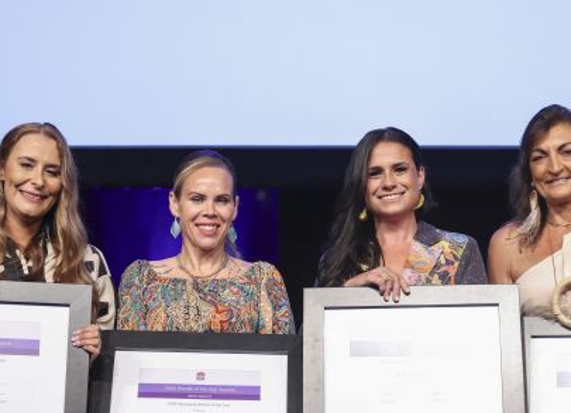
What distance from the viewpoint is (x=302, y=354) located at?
212 cm

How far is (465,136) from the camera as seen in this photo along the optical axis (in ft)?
12.9

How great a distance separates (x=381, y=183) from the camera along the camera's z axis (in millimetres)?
2238

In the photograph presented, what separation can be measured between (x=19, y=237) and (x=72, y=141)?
1.77 meters

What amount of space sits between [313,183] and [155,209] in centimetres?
117

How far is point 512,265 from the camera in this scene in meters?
2.30

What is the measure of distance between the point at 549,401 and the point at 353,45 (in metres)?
2.18

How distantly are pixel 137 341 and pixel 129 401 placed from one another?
12 cm

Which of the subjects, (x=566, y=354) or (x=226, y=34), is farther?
(x=226, y=34)

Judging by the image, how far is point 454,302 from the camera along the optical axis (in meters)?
2.07

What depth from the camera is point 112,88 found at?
3.99 metres

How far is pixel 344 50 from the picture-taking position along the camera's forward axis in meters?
3.99

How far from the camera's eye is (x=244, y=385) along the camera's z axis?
2116 millimetres

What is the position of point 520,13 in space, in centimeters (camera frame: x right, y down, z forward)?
(85, -70, 399)

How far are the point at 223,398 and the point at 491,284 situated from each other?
0.58 metres

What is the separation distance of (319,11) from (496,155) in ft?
2.75

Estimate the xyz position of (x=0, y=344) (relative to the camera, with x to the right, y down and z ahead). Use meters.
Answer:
(-0.54, 0.26, 2.06)

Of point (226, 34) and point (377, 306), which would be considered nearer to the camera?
point (377, 306)

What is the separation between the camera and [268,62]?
4.00 metres

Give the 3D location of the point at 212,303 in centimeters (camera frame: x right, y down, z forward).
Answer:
(-15, 20, 223)

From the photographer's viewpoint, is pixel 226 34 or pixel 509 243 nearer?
pixel 509 243
